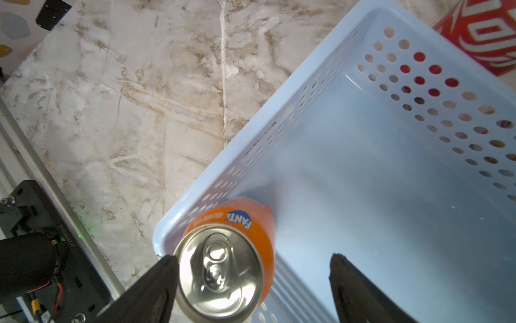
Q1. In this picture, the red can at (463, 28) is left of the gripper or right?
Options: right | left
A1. right

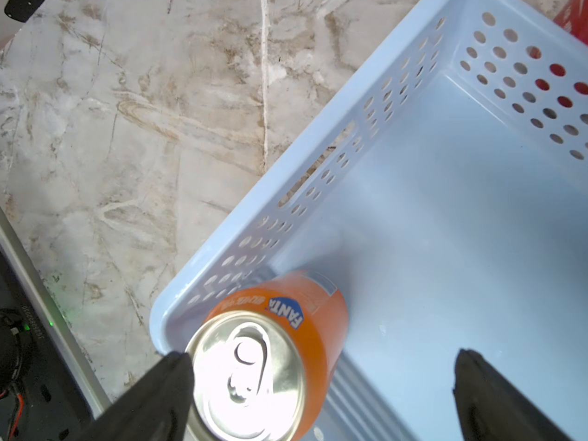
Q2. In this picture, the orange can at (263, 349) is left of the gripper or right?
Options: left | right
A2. left

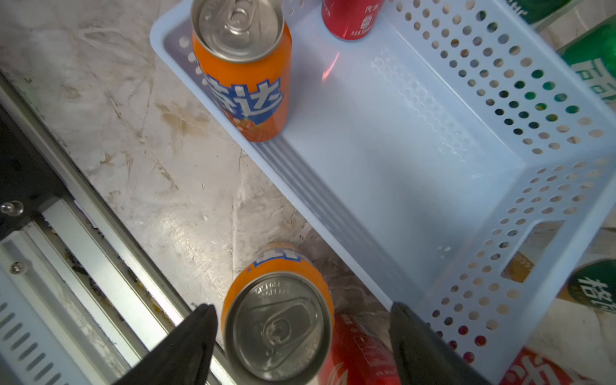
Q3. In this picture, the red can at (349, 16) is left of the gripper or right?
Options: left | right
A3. right

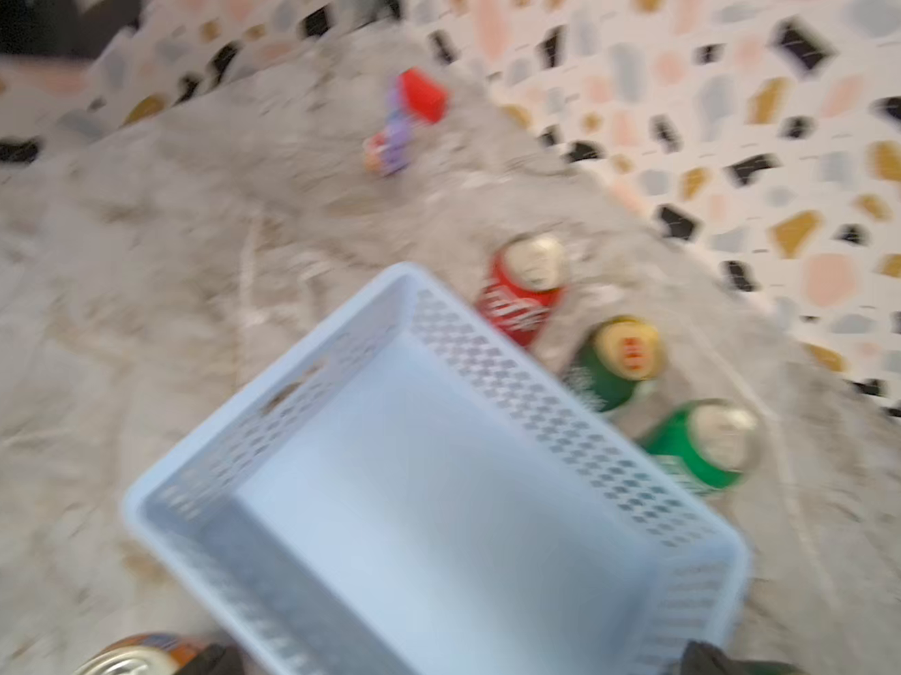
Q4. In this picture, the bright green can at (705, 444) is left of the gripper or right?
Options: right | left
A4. right

